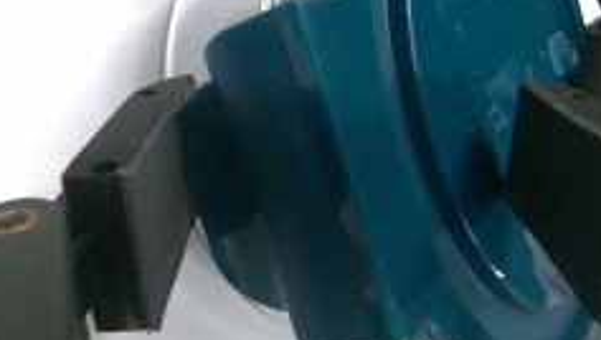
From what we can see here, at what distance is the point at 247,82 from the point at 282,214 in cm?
2.1

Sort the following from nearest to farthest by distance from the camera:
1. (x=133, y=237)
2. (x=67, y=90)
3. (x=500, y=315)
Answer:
(x=133, y=237)
(x=500, y=315)
(x=67, y=90)

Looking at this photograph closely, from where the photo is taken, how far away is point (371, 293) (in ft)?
0.266

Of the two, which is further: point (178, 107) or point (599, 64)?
point (599, 64)

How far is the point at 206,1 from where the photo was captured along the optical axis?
16.5 centimetres

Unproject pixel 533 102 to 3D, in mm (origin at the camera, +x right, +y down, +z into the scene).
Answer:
(41, -12, 96)

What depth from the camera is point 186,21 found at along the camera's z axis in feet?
0.516

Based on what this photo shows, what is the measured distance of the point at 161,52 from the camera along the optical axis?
0.151 metres

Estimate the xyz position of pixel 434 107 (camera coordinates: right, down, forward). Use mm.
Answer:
(23, -11, 94)

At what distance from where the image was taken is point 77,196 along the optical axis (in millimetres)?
75

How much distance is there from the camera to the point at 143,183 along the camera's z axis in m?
0.078

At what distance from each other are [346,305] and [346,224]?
0.013 meters

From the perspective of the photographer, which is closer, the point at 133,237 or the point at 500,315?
the point at 133,237

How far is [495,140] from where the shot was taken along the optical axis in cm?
11.2

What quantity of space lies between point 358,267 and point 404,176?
16 millimetres

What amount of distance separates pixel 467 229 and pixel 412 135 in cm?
2.0

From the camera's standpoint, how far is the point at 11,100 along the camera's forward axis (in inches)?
4.75

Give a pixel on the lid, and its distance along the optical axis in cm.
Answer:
(417, 82), 9.2 cm
